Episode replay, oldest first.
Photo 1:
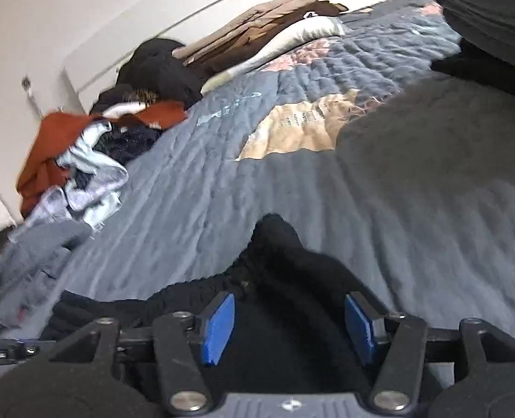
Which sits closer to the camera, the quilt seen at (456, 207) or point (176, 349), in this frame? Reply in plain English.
Point (176, 349) is in front.

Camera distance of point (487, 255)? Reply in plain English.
7.2 inches, roughly.

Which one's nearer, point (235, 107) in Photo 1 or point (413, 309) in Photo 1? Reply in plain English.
Point (413, 309) in Photo 1 is closest.

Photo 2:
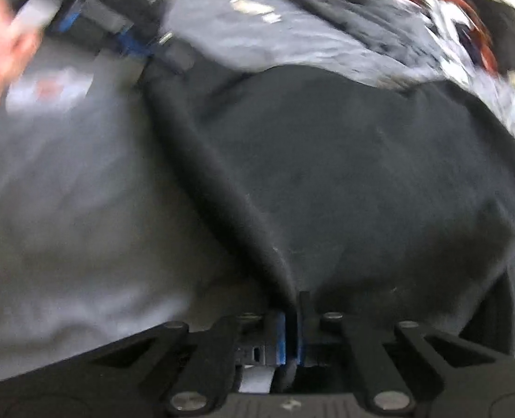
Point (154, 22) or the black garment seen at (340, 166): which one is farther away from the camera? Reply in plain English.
The black garment seen at (340, 166), I'd say.

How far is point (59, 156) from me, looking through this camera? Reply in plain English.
Somewhere near 7.5 inches.

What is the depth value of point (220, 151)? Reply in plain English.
Roughly 8.8 inches from the viewpoint.

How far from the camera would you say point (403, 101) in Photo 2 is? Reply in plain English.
13.5 inches or so.

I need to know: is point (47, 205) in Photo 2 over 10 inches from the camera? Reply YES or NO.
NO

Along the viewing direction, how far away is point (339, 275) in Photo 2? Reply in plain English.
Close to 7.5 inches.

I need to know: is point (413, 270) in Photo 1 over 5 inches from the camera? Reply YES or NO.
YES

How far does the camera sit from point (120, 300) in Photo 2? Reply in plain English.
Roughly 5.9 inches.

